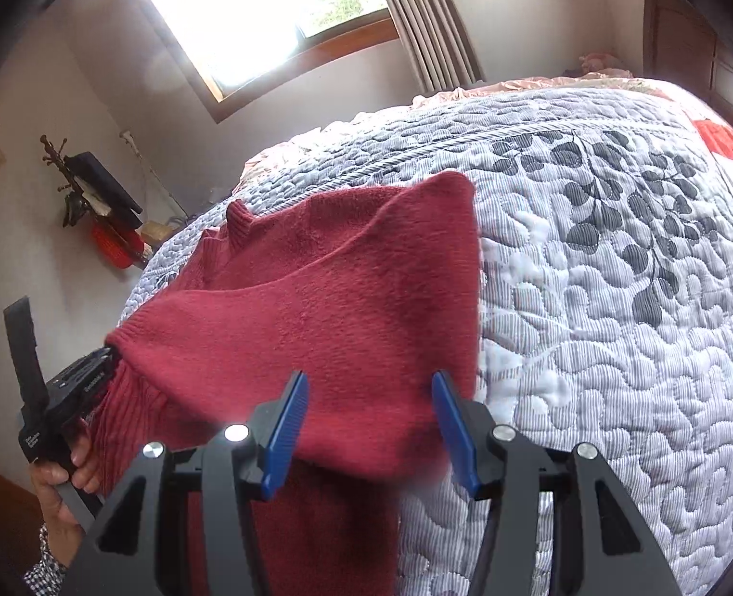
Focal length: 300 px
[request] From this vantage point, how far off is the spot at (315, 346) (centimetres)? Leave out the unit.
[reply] 16.6
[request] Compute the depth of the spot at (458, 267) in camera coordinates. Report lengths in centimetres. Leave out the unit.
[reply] 14.6
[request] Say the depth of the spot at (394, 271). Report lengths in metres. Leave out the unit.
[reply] 0.162
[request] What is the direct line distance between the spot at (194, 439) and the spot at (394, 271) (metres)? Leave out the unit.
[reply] 0.225
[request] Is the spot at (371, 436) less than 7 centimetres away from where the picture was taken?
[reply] No.
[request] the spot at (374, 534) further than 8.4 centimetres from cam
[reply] Yes.
